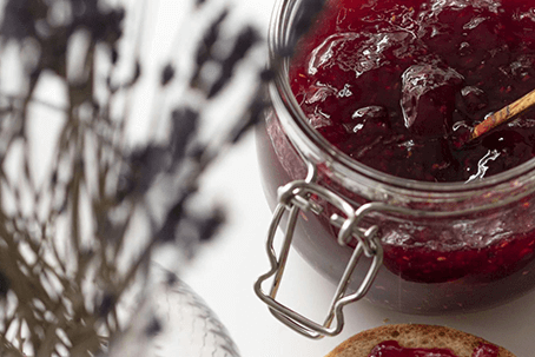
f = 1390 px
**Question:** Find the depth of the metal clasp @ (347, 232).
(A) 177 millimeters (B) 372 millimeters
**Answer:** B

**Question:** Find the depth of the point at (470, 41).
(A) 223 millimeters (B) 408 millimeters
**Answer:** B

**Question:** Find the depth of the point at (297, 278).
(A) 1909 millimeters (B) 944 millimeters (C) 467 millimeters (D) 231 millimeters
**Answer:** C

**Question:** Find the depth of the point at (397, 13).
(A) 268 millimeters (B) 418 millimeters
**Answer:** B

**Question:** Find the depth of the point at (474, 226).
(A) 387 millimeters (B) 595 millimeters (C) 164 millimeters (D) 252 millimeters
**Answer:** A

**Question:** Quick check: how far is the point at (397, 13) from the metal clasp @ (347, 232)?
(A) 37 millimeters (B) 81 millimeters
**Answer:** B

